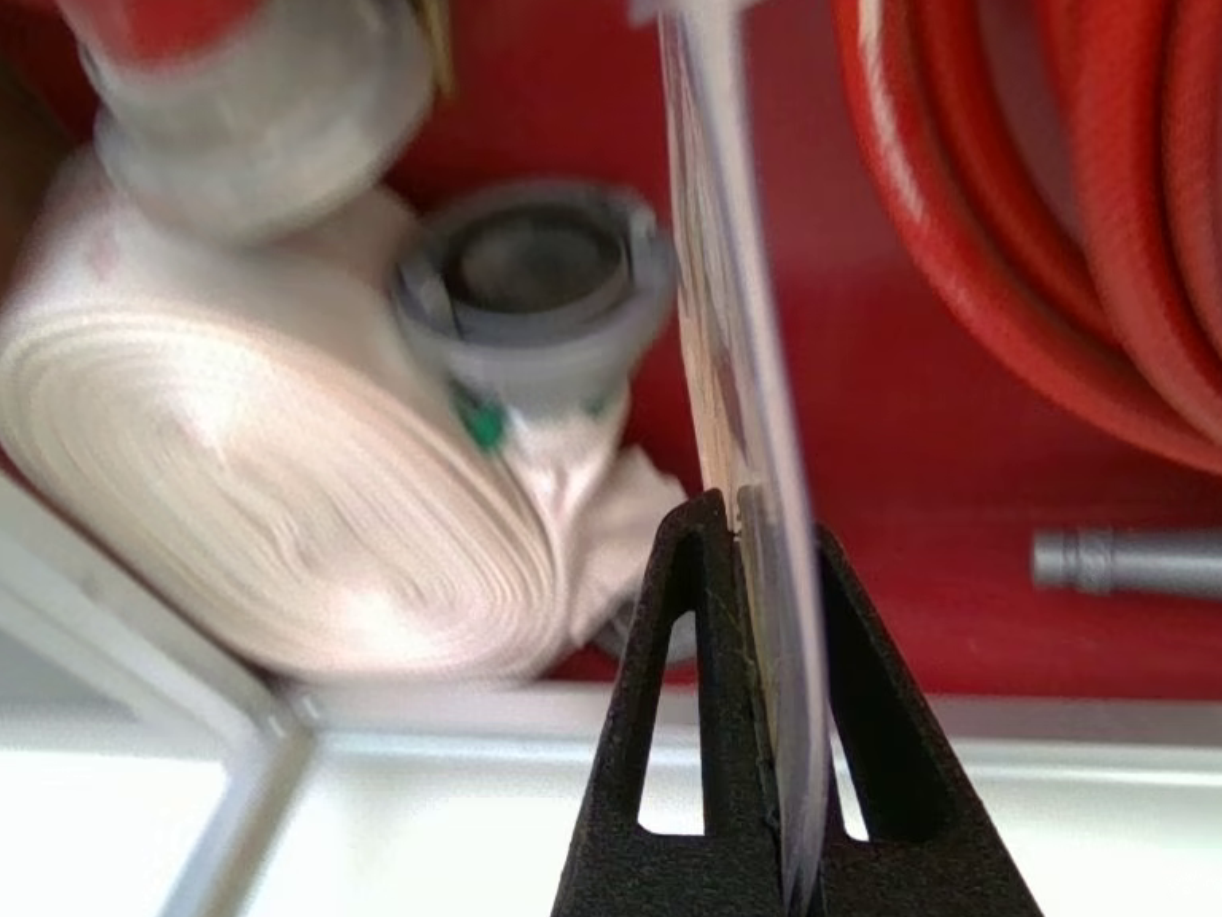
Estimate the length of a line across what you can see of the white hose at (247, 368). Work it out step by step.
True span ≈ 29.3 cm
Edge pixels: (51, 198), (568, 648)
Span in the image = √((568 − 51)² + (648 − 198)²) = 685 px
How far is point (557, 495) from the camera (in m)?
0.448
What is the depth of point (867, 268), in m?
0.448
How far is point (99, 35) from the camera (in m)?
0.273
